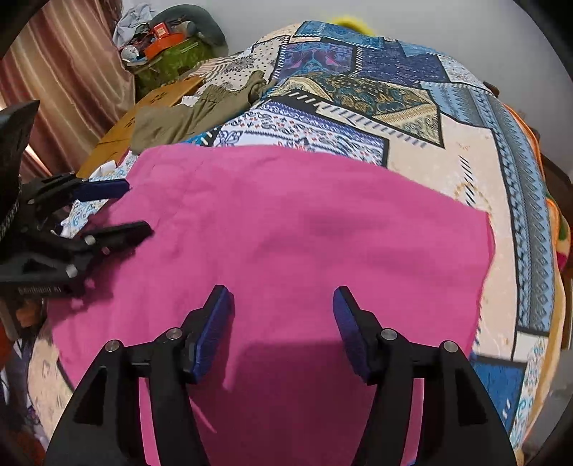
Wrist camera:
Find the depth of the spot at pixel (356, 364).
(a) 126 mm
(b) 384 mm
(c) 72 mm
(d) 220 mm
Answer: c
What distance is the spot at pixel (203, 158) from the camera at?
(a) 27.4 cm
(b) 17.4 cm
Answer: b
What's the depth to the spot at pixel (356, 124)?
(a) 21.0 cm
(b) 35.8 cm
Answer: a
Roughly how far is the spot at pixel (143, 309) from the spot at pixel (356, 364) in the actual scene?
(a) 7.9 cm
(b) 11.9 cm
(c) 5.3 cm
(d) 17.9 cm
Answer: b
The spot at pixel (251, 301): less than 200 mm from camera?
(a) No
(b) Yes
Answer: b
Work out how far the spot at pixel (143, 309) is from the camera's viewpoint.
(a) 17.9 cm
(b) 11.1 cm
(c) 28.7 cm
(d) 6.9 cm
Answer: b
